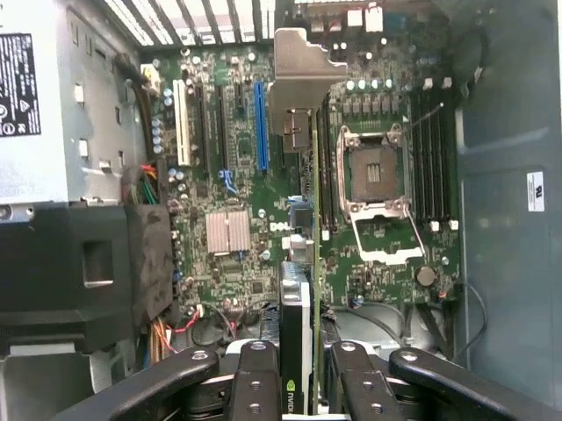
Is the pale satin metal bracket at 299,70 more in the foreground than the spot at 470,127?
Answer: yes
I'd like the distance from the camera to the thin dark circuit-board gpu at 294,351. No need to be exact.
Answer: 12 cm
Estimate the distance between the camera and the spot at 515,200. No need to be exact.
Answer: 28 cm
